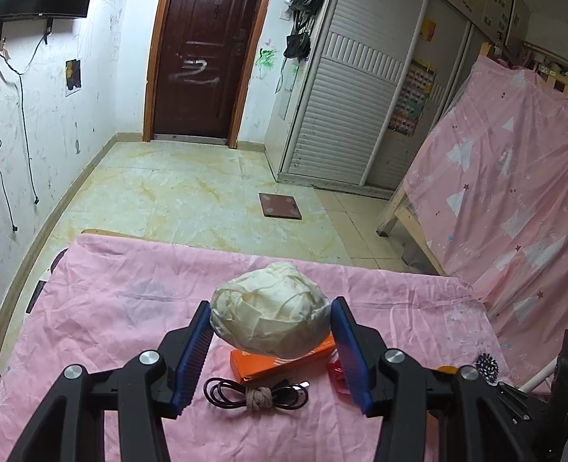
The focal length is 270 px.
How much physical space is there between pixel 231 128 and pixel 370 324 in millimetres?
2394

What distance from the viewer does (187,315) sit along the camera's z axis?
219mm

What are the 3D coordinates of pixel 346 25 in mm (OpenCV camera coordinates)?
(446, -1402, 1391)

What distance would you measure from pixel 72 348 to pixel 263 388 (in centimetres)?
16.3

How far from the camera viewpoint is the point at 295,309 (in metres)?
0.094

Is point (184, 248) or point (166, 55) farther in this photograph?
point (166, 55)

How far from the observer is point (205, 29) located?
1759mm

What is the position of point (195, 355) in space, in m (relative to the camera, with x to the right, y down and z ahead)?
(-0.030, 0.043, 0.082)

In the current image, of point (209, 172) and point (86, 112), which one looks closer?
point (86, 112)

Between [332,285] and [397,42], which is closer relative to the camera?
[332,285]

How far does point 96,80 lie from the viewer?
1343 millimetres

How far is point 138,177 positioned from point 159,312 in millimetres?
1810

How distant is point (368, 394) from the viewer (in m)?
0.063

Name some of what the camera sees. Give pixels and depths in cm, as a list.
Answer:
- pink-covered table [117,299]: 20.5 cm

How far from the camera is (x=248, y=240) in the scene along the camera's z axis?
4.892 ft

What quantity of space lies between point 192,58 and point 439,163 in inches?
83.33

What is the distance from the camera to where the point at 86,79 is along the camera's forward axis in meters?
1.194

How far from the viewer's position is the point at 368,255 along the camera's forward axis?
1.675 m
